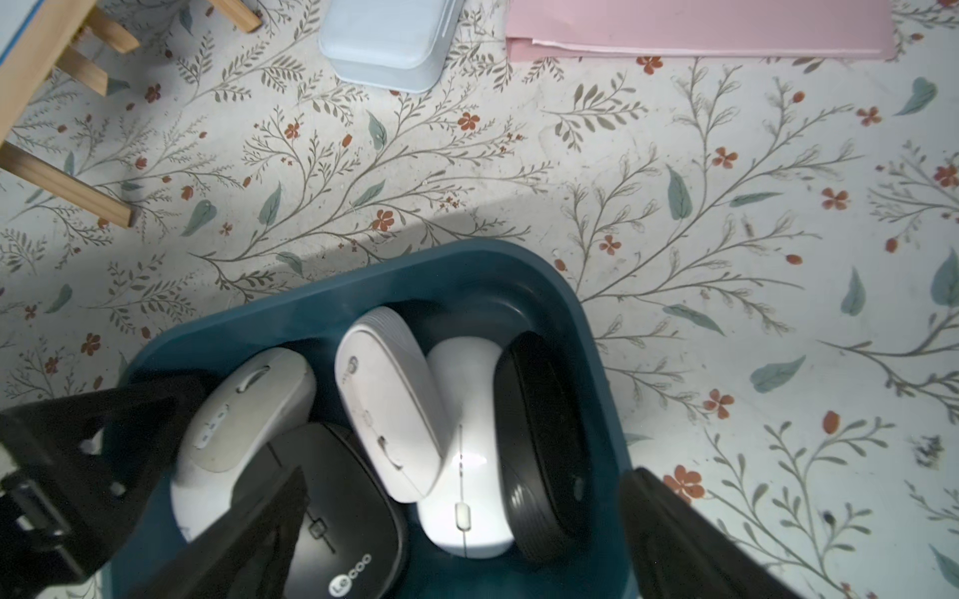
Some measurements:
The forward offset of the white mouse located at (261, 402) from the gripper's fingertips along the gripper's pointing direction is 73 mm.
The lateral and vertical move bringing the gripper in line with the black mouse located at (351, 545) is 53 mm to the left and 79 mm down.
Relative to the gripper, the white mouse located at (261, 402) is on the left.
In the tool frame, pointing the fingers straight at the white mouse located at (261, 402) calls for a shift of 110 mm to the left and 41 mm down.
